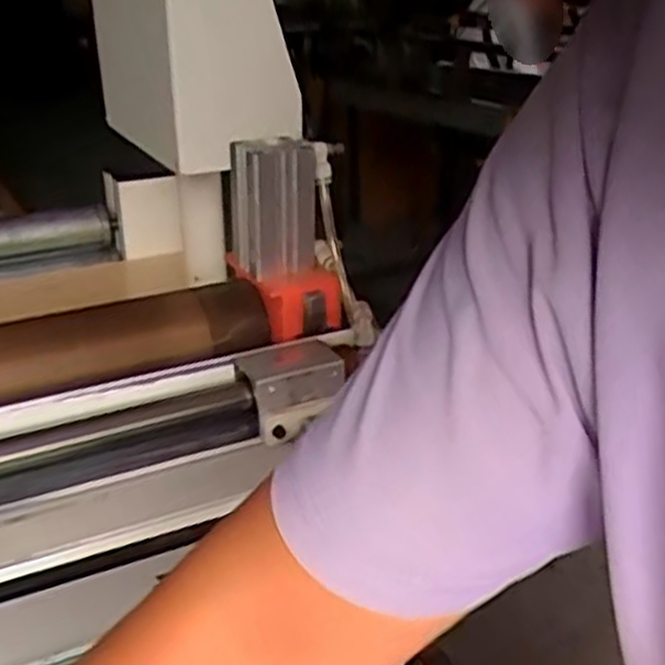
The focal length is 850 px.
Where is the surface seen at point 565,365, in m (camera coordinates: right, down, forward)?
(0.063, 0.009, 0.233)

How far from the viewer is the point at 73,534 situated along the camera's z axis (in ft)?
1.87

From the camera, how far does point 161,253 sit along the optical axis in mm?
1177

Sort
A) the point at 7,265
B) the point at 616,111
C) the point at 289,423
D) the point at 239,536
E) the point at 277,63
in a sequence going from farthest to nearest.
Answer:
the point at 7,265 > the point at 277,63 > the point at 289,423 > the point at 239,536 > the point at 616,111

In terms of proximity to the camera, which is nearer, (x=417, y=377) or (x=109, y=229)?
(x=417, y=377)

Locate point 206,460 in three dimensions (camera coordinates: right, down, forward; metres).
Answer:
(-0.090, 0.091, 0.599)

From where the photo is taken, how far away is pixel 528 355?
0.24 metres

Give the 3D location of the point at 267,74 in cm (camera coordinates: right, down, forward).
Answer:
(-6.7, -26.5, 88.2)

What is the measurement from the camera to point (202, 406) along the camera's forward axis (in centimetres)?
59.9

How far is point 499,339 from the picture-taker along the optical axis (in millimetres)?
245

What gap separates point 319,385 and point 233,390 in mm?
63

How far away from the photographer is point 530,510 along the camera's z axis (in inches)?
10.20

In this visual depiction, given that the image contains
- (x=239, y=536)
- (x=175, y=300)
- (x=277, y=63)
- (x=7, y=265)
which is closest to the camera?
(x=239, y=536)

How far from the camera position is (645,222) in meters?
0.20

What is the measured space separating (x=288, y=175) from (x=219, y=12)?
0.22 meters

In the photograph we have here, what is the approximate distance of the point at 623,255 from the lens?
0.21 m

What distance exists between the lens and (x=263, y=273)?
695 mm

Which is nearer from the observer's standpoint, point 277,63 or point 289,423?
point 289,423

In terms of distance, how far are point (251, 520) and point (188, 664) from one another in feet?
0.19

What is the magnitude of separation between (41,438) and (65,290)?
0.61 meters

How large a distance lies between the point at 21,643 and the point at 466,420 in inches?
19.32
